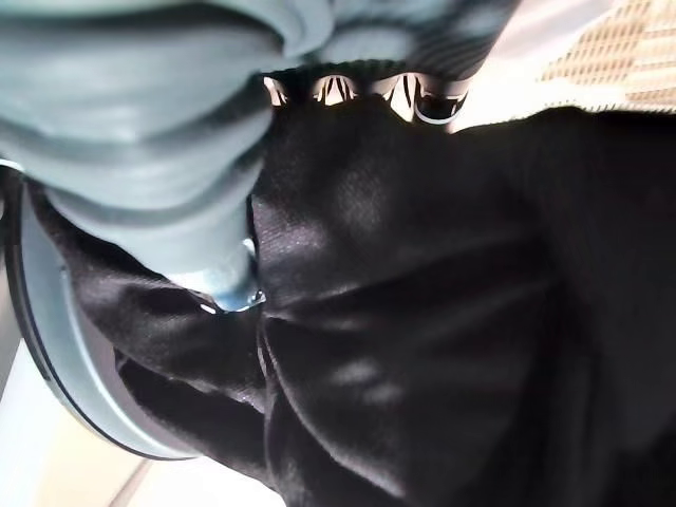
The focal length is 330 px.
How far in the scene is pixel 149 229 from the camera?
2.42 inches

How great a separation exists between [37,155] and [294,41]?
1.58 inches

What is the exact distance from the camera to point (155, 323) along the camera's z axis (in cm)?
10.1

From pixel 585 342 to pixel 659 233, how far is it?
0.073 ft

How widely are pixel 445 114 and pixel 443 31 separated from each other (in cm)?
3.2

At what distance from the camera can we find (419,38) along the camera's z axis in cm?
6.8

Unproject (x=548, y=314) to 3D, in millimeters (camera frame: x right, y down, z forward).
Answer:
(45, 9, 67)

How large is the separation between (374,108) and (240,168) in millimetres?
33

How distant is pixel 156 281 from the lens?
0.096m

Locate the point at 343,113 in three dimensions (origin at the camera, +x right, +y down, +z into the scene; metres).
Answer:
(0.005, -0.034, 0.073)

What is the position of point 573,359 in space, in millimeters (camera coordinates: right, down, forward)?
(47, 17, 63)

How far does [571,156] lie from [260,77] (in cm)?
5.9

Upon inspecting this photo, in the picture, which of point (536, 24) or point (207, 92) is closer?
point (207, 92)

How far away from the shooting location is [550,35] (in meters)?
0.175

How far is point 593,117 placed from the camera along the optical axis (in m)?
0.063

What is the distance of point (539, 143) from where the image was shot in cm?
6.6

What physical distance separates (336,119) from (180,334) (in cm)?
7.5

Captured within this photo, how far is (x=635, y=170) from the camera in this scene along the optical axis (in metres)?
0.059

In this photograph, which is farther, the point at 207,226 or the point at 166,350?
the point at 166,350

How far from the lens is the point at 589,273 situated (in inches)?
2.44

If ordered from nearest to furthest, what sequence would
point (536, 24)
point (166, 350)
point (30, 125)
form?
point (30, 125) → point (166, 350) → point (536, 24)

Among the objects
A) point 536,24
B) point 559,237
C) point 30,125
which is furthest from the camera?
point 536,24

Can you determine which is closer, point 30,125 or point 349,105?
point 30,125
